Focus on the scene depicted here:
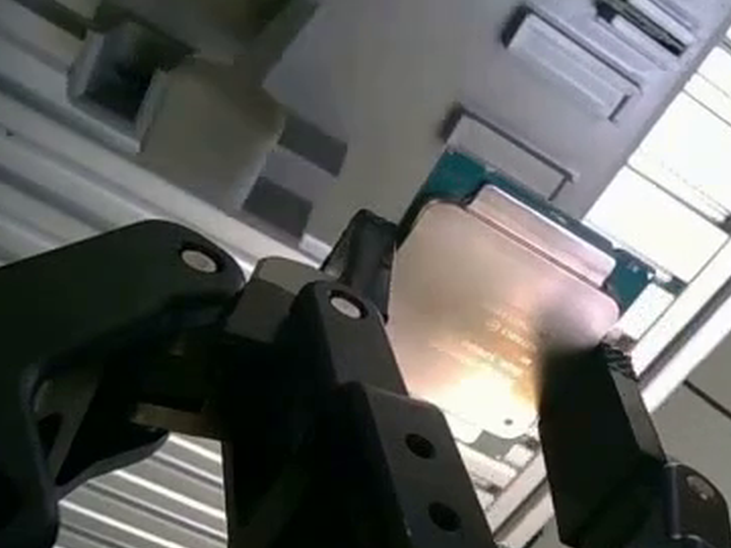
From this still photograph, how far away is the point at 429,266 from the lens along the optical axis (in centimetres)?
13.9

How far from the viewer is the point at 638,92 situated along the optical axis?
1.071ft

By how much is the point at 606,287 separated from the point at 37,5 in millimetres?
290

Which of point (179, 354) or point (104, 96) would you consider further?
point (104, 96)

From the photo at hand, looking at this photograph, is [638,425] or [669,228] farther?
[669,228]

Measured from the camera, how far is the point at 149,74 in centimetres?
33.7

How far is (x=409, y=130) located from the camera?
351mm

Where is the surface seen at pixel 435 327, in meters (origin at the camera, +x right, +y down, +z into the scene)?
(0.013, 0.010, 0.144)

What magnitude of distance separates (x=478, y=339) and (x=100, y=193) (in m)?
0.280

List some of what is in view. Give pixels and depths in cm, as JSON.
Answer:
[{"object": "cpu", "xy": [492, 317], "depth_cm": 14.3}]

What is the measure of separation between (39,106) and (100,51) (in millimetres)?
68

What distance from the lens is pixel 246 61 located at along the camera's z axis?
0.233 m

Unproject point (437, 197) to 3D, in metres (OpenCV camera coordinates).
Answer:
(0.012, -0.012, 0.134)

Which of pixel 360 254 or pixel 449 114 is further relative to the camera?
pixel 449 114

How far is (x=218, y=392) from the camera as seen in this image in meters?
0.105

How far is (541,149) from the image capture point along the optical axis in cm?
34.8

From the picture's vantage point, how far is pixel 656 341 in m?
0.399

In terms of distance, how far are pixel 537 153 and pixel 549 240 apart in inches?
8.73
